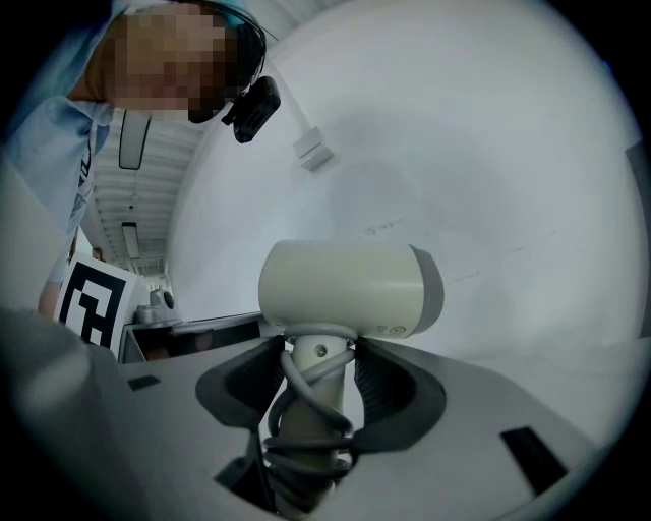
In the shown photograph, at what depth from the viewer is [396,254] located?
0.095 m

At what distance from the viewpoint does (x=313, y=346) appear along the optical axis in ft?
0.284

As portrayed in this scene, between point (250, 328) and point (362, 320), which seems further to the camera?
point (250, 328)

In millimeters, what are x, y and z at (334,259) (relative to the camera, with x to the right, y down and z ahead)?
(6, 0, 95)

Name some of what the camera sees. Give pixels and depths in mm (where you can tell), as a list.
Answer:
- grey cord (305, 423)
- hair dryer (345, 290): 88 mm

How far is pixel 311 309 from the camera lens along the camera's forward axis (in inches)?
3.55

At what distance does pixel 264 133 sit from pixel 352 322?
27.43 inches

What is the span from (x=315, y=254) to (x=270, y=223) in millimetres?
426

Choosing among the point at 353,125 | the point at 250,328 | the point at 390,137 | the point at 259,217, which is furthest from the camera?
the point at 259,217

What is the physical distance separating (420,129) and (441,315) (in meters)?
0.387

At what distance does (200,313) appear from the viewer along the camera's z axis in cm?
101.7

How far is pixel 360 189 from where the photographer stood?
317mm

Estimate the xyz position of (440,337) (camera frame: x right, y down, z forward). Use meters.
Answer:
(0.238, 0.157, 0.250)

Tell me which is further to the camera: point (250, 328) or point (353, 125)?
point (353, 125)

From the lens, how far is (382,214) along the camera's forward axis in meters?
0.298

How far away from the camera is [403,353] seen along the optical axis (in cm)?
7.1

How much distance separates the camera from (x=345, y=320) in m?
0.089

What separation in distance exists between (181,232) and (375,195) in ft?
5.967
